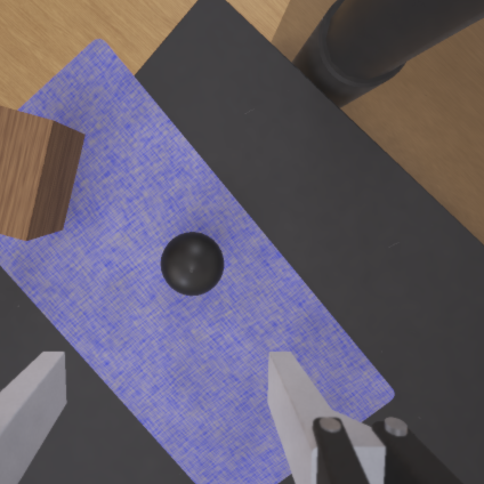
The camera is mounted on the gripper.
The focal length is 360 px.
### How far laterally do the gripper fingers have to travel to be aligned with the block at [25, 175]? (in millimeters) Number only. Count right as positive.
-131

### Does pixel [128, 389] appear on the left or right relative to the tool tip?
left

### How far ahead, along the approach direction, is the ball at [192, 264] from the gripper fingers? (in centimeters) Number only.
19.8

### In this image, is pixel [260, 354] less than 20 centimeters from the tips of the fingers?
No.

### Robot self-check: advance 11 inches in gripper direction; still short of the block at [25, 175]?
No.

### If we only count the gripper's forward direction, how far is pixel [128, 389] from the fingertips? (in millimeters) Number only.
263

